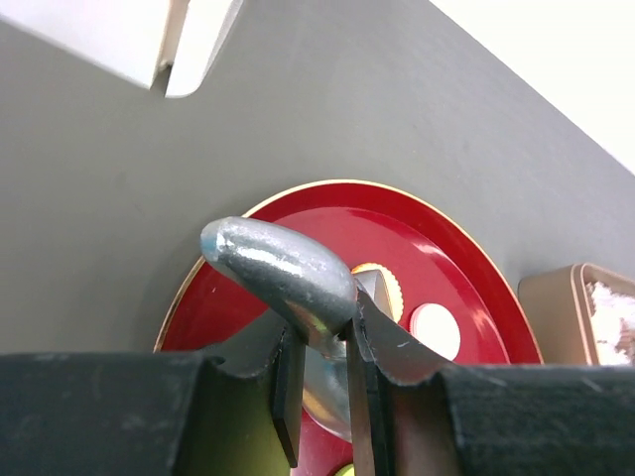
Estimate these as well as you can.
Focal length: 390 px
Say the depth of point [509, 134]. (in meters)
0.478 meters
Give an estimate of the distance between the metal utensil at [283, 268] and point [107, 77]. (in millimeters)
227 millimeters
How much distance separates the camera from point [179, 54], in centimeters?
22.5 centimeters
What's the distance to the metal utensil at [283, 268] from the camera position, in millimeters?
85 millimeters
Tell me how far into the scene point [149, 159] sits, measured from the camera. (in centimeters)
23.6 centimeters
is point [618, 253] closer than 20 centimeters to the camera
no
